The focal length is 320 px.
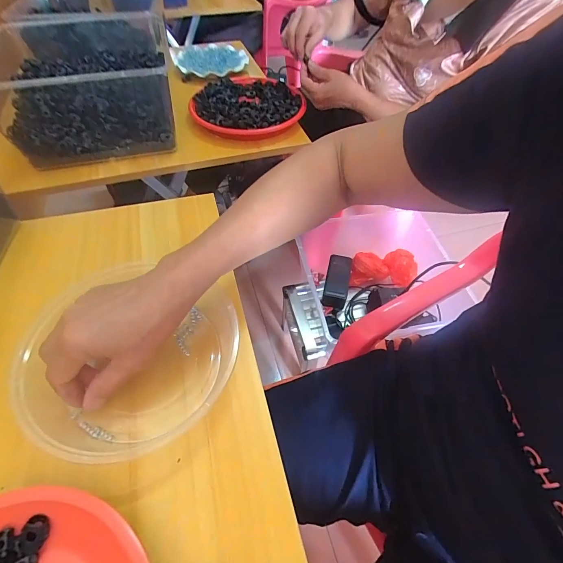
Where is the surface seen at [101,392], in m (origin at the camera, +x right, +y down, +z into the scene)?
(-0.154, 0.095, 0.274)

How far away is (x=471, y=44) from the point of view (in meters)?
0.566

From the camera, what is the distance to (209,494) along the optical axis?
0.849ft

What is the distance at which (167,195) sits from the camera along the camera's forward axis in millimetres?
800

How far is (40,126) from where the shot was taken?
1.810 feet

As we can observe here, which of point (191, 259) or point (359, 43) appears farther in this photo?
point (359, 43)

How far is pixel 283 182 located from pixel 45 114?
0.539 meters

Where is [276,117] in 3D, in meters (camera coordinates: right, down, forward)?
(-0.010, -0.321, 0.630)

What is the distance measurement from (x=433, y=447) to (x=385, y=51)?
800 mm

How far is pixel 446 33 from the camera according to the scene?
1.917ft

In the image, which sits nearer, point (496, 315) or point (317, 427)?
point (496, 315)

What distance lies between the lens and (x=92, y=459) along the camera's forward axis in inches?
9.19

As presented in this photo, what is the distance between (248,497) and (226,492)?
1.8 centimetres

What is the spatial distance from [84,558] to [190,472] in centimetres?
8.4

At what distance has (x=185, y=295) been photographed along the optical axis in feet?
0.868

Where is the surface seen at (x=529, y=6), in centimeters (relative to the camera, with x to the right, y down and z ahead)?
(38.5, -42.6, 49.9)

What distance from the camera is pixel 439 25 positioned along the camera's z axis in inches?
23.27

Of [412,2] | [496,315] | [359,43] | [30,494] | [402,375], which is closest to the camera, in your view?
[30,494]

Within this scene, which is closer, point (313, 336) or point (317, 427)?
point (317, 427)

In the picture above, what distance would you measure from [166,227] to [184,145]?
10.78 inches

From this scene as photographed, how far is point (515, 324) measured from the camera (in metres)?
0.282

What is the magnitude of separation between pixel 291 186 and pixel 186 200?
0.725 feet

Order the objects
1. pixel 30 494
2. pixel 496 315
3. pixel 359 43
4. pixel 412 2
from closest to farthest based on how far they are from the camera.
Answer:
pixel 30 494
pixel 496 315
pixel 412 2
pixel 359 43
